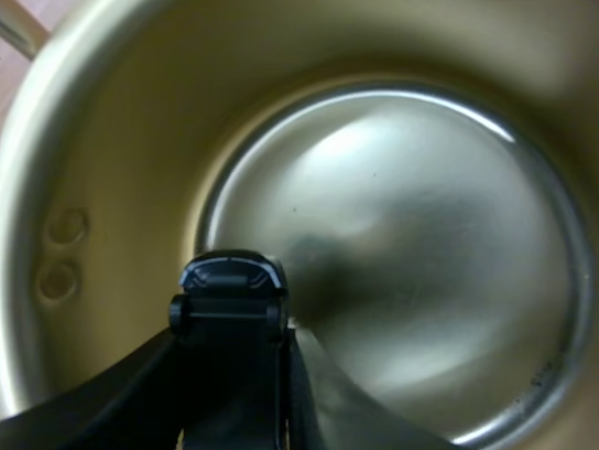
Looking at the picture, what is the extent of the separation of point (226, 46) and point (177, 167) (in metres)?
0.043

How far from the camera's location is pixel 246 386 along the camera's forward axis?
10.5cm

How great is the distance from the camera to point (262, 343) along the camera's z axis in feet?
0.343

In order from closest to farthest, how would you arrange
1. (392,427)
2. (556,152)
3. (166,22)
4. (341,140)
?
(392,427)
(166,22)
(556,152)
(341,140)

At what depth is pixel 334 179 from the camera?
5.70 inches

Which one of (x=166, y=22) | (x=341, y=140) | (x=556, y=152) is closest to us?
(x=166, y=22)

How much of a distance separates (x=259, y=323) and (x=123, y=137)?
62 mm

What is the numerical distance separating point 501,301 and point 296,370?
0.075m

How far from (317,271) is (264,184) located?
0.036 metres

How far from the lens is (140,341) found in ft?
0.456

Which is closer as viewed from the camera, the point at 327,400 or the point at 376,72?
the point at 327,400

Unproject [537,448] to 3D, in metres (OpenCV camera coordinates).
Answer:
(0.072, 0.068, 0.130)

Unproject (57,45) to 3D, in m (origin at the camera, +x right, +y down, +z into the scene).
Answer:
(-0.052, -0.039, 0.090)

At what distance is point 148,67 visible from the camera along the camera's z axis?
4.06 inches

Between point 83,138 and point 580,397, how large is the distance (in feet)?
0.509

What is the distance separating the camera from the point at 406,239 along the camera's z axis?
14.0 cm

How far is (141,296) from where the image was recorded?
0.140 m

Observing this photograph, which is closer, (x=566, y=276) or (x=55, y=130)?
(x=55, y=130)

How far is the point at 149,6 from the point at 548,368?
0.475ft

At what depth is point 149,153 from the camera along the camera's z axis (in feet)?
0.411

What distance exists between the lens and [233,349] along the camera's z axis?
0.105 meters

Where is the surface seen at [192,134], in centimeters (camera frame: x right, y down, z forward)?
(-3.4, -2.9, 13.3)
